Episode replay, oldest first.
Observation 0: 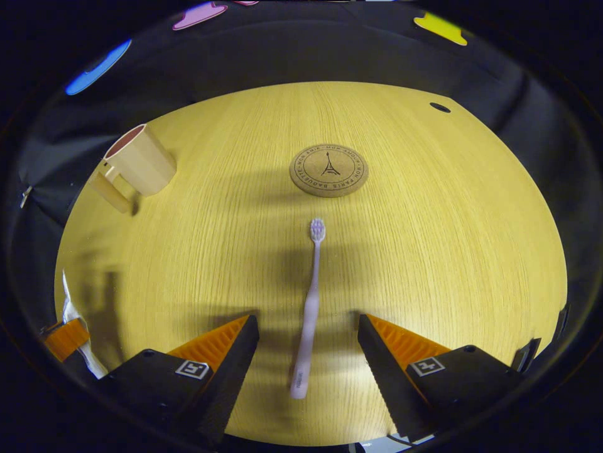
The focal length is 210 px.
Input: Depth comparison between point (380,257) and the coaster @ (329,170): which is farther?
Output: the coaster @ (329,170)
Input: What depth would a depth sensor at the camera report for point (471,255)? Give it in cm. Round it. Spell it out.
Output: sixteen centimetres
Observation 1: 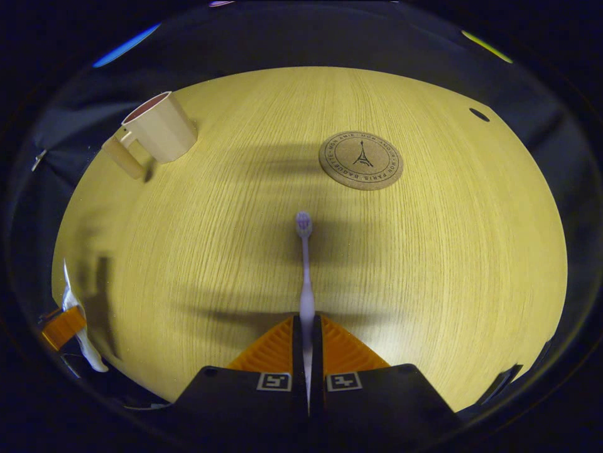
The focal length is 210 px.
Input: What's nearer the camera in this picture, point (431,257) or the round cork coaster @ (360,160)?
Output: point (431,257)
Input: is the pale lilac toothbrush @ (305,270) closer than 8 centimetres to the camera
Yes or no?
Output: no
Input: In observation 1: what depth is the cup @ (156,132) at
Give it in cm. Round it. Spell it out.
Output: eighteen centimetres
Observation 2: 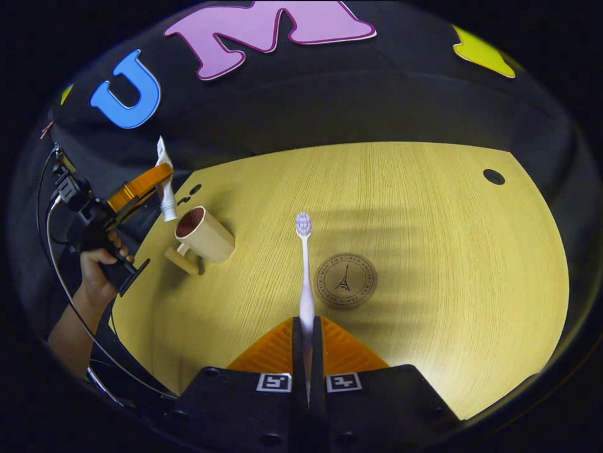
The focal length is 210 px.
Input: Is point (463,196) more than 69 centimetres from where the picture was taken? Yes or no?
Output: no
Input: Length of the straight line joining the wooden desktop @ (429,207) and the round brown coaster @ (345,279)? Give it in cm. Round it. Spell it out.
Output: twenty-one centimetres
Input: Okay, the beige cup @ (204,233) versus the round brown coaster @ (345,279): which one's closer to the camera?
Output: the round brown coaster
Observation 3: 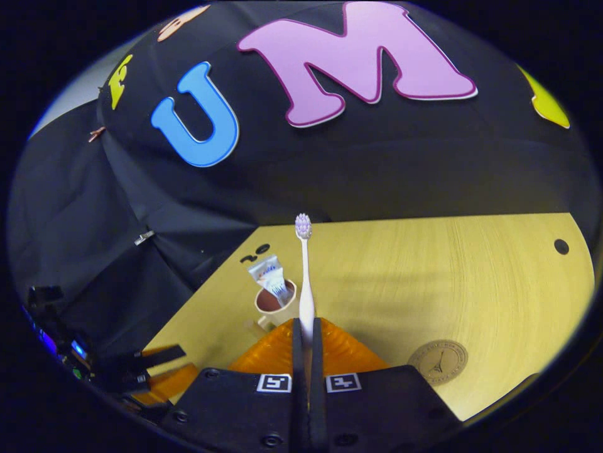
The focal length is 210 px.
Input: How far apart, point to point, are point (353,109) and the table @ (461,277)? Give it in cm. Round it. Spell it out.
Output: forty centimetres
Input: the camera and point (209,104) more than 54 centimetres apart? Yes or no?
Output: no
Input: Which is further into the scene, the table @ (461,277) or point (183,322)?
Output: point (183,322)
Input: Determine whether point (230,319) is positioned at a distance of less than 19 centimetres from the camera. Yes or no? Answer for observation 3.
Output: no
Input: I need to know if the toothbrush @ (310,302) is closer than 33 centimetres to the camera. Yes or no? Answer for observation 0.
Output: yes
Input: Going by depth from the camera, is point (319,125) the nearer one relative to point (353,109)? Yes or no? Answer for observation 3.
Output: no
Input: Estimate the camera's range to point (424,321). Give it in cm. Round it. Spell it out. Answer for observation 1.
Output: thirteen centimetres
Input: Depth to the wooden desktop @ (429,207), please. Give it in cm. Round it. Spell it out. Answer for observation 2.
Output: thirty centimetres
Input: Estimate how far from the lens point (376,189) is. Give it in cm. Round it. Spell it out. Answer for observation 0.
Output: twenty-one centimetres
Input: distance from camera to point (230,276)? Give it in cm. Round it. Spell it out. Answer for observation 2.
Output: thirty-four centimetres
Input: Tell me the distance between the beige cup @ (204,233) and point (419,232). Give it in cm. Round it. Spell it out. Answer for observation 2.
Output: thirty-six centimetres
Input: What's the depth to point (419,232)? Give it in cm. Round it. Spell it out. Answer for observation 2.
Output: twenty-eight centimetres
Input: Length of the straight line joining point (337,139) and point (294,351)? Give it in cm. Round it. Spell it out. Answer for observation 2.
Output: fifty-three centimetres
